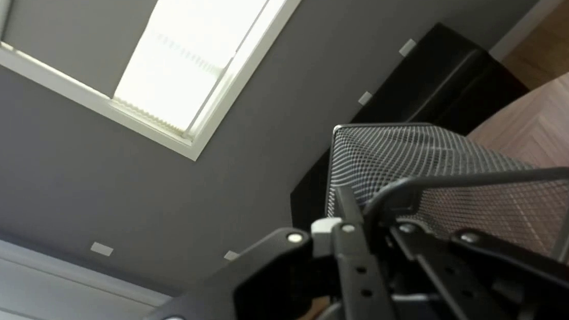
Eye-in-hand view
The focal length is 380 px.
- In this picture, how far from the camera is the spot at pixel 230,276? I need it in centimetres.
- 10.1 cm
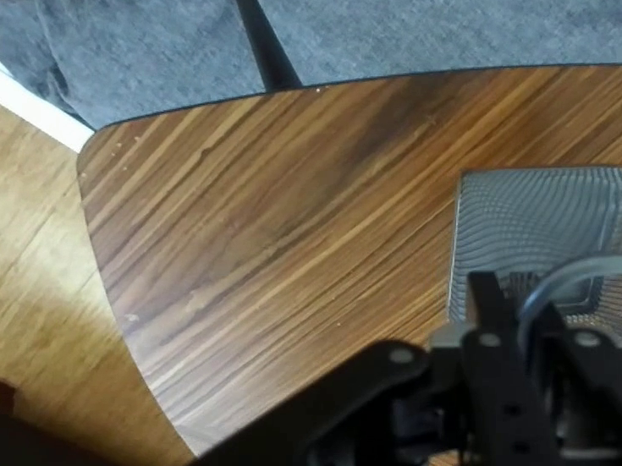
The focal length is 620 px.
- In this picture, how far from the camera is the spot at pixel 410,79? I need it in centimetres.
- 26.1 cm
